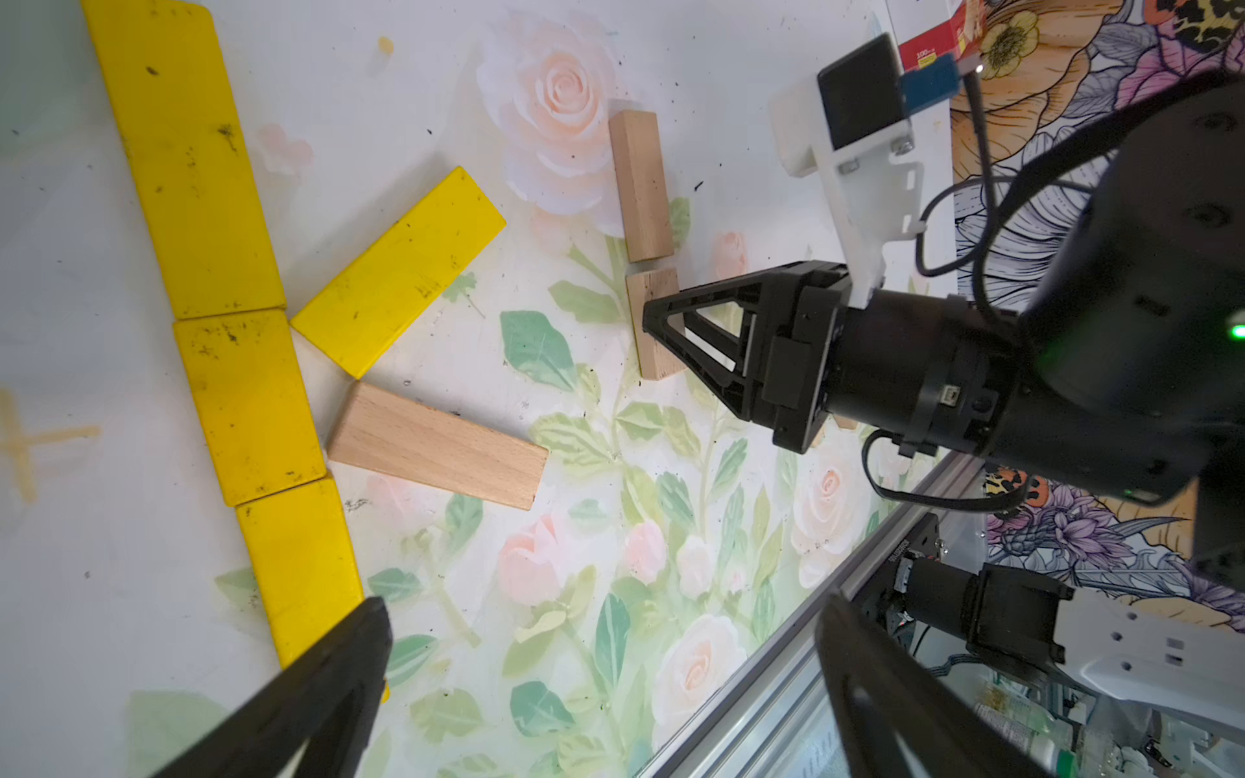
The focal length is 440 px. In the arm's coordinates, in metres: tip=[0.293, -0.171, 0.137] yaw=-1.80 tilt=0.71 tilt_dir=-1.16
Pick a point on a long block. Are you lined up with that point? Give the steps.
Long block: pixel (248, 393)
Where the gripper would land if lowered vertically: (457, 484)
Error right in the picture ≈ -0.069 m
Error up in the picture ≈ 0.042 m
Picture right, in the arm's axes = (cos(yaw), sin(yaw)) = (cos(-1.80), sin(-1.80)) = (-0.227, -0.974)
Picture up, in the arm's axes = (-sin(yaw), cos(yaw)) = (0.974, -0.227)
Move = error right · picture right + error up · picture up = -0.069 · (-0.227, -0.974) + 0.042 · (0.974, -0.227) = (0.057, 0.058) m
Goal = tip + move = (0.293, -0.171) + (0.057, 0.058) = (0.350, -0.113) m
Length of the move = √(0.057² + 0.058²) = 0.081 m
Lined up (within 0.02 m)? 0.081 ≥ 0.02, so no
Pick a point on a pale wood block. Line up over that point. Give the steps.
Pale wood block: pixel (399, 439)
Where the gripper would land if lowered vertically: (457, 484)
Error right in the picture ≈ -0.022 m
Error up in the picture ≈ 0.021 m
Picture right, in the arm's axes = (cos(yaw), sin(yaw)) = (cos(-1.80), sin(-1.80)) = (-0.227, -0.974)
Picture up, in the arm's axes = (-sin(yaw), cos(yaw)) = (0.974, -0.227)
Move = error right · picture right + error up · picture up = -0.022 · (-0.227, -0.974) + 0.021 · (0.974, -0.227) = (0.025, 0.017) m
Goal = tip + move = (0.293, -0.171) + (0.025, 0.017) = (0.318, -0.154) m
Length of the move = √(0.025² + 0.017²) = 0.030 m
Lined up already (within 0.02 m)? 0.030 ≥ 0.02, so no
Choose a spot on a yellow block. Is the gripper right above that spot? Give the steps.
Yellow block: pixel (365, 309)
Where the gripper would land if lowered vertically: (457, 484)
Error right in the picture ≈ -0.033 m
Error up in the picture ≈ 0.070 m
Picture right, in the arm's axes = (cos(yaw), sin(yaw)) = (cos(-1.80), sin(-1.80)) = (-0.227, -0.974)
Picture up, in the arm's axes = (-sin(yaw), cos(yaw)) = (0.974, -0.227)
Move = error right · picture right + error up · picture up = -0.033 · (-0.227, -0.974) + 0.070 · (0.974, -0.227) = (0.076, 0.016) m
Goal = tip + move = (0.293, -0.171) + (0.076, 0.016) = (0.369, -0.155) m
Length of the move = √(0.076² + 0.016²) = 0.078 m
Lined up (within 0.02 m)? 0.078 ≥ 0.02, so no
